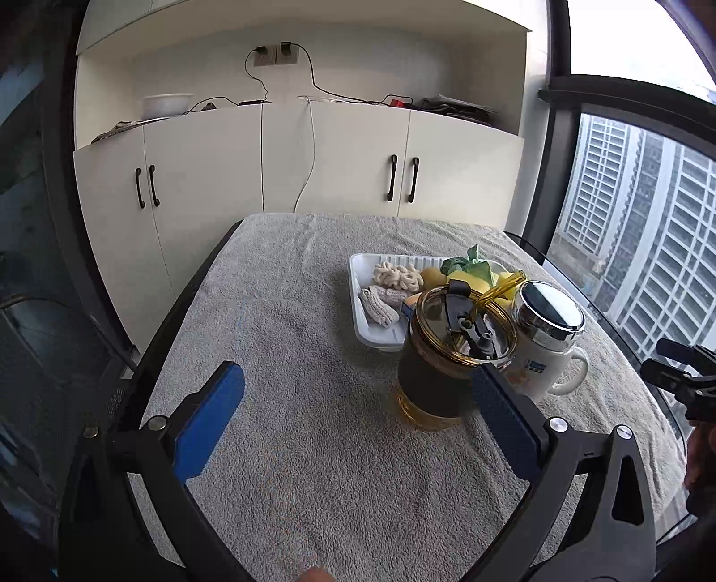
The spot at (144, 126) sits 52 centimeters from the camera.
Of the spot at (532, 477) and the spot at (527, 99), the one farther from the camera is the spot at (527, 99).
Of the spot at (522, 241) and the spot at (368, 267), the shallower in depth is the spot at (368, 267).
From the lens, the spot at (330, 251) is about 50 centimeters away.
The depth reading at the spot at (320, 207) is 74 centimeters.
